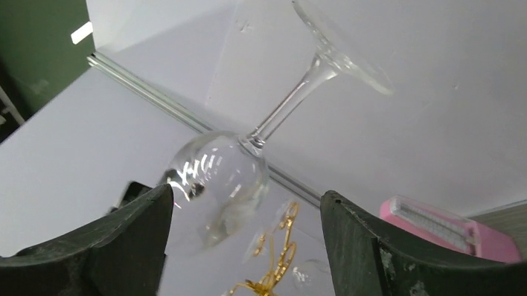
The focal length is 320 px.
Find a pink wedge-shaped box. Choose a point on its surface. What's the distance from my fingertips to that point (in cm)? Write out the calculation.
Where the fingertips would meet: pixel (244, 197), depth ≈ 14.9 cm
Pink wedge-shaped box: pixel (452, 230), depth ≈ 50.1 cm
Ahead = object depth - fingertip depth = 50.1 - 14.9 = 35.2 cm
Right of the fingertips ≈ 31.9 cm
Down from the fingertips ≈ 9.3 cm
Straight-line distance = √(ahead² + right² + down²) = √(35.2² + 31.9² + 9.3²) = 48.4 cm
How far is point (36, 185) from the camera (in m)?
0.72
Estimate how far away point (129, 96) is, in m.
0.86
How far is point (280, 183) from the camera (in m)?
0.86
